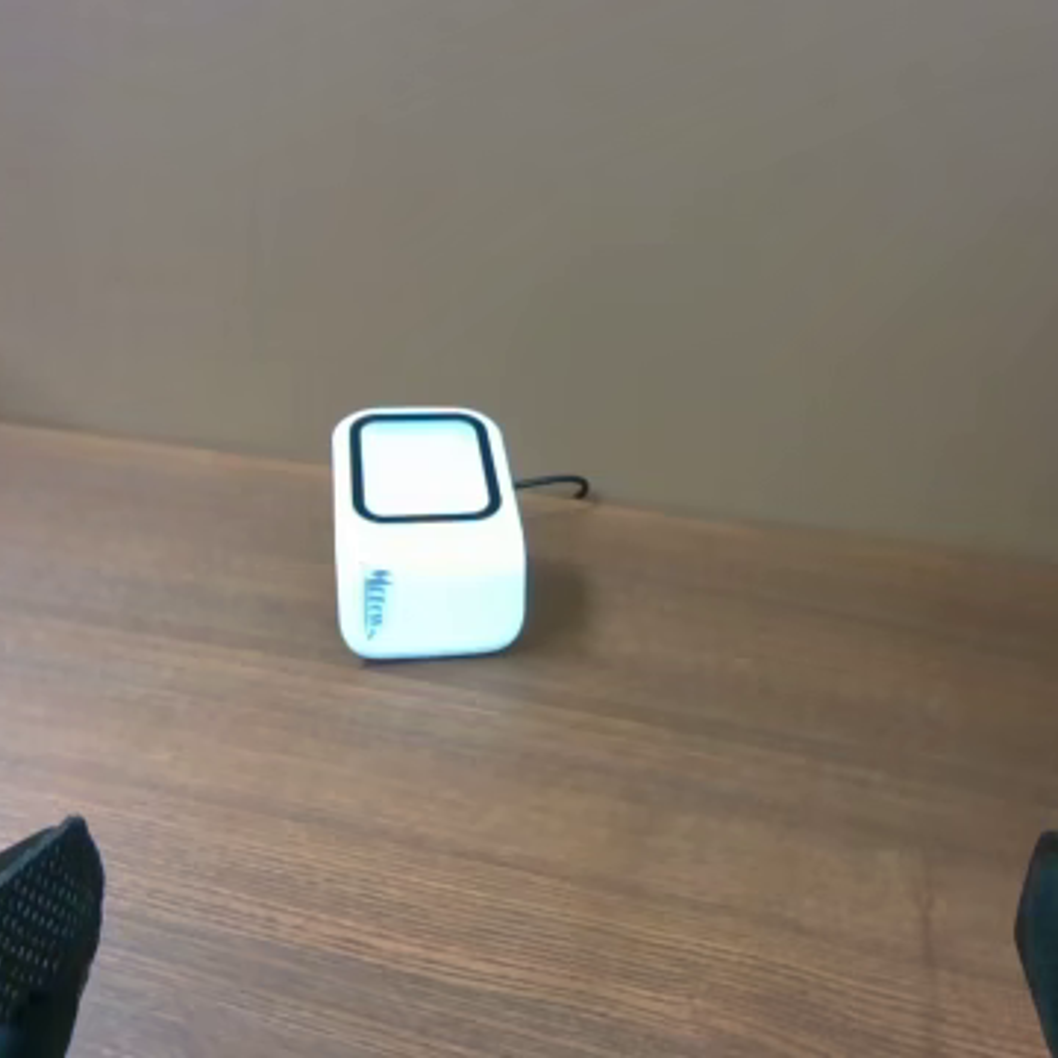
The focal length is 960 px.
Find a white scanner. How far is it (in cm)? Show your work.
Pixel: (430, 530)
Opposite edges: (335, 536), (523, 528)
Apparent size = √((523 − 335)² + (536 − 528)²) = 188 px
Physical size ≈ 8.8 cm
Distance from the camera = focal length × physical size ÷ apparent size = 960 × 8.8 ÷ 188 = 44.9 cm
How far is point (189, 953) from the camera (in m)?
0.302
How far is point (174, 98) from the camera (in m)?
0.594
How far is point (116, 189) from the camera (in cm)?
62.8
